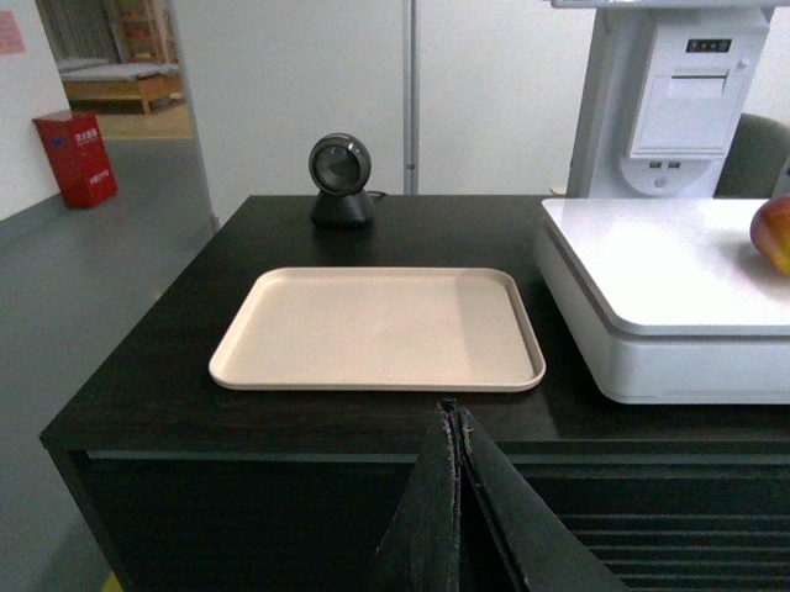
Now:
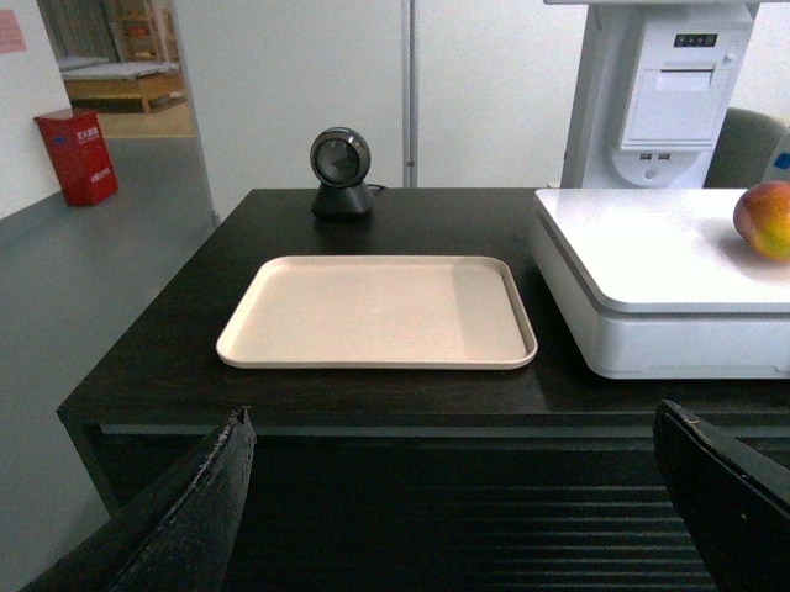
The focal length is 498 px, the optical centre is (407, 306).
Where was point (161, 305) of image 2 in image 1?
[153, 320]
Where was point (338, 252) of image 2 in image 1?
[338, 263]
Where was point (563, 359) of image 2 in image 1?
[572, 382]
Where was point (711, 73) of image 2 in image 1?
[724, 79]
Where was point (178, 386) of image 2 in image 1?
[169, 409]
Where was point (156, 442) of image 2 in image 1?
[145, 468]
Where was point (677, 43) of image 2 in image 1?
[689, 49]
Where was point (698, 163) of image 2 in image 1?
[709, 172]
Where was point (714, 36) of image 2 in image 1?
[727, 41]
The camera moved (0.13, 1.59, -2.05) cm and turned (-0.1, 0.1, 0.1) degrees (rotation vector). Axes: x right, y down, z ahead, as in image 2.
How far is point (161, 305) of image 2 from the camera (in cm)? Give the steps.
Same point in image 1: (153, 320)
Lens distortion: small
With the camera's turn undone = (153, 320) rotated by (0.1, -0.1, -0.1) degrees = (152, 320)
Parallax in y = 320 - 305 = 15 px
Pixels from centre = 320 - 306 = 14 px
Depth = (focal length * move down - pixels from centre * move ahead) / parallax = (498 * 1.59 - 14 * (-2.05)) / 15 = (791.82 - (-28.7)) / 15 = 820.52 / 15 = 54.7 cm
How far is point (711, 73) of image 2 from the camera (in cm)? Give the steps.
Same point in image 1: (724, 79)
Lens distortion: small
With the camera's turn undone = (724, 79) rotated by (0.1, -0.1, -0.1) degrees = (723, 78)
Parallax in x = 723 - 711 = 12 px
Pixels from centre = 723 - 407 = 316 px
Depth = (focal length * move right - pixels from centre * move ahead) / parallax = (498 * 0.13 - 316 * (-2.05)) / 12 = (64.74 - (-647.8)) / 12 = 712.54 / 12 = 59.4 cm
